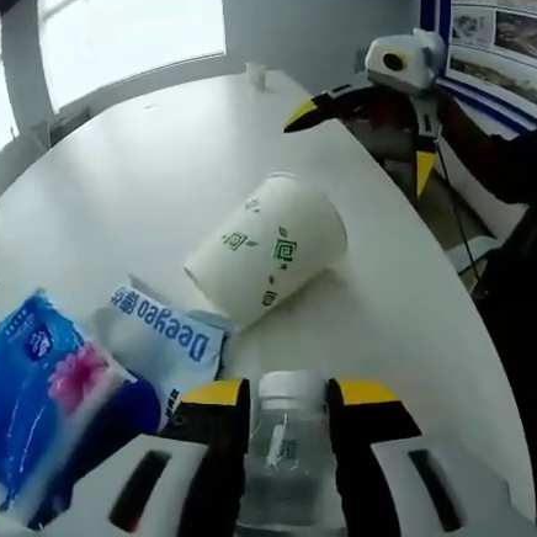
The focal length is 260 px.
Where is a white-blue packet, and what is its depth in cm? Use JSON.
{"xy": [168, 338], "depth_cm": 13.4}
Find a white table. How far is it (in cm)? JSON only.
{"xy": [141, 180], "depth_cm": 31.7}
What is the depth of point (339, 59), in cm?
160.6
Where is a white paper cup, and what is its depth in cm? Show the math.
Pixel: (267, 256)
Endpoints: (214, 305), (326, 197)
Size in the image = √((326 - 214)² + (305 - 197)²) = 156 px
Physical size ≈ 8.7 cm
Distance from the camera = focal length · physical size / size in the image = 260 · 8.7 / 156 = 14.5 cm
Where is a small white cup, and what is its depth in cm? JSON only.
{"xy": [256, 70], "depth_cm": 73.4}
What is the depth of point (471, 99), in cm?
113.5
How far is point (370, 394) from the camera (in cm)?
8.9
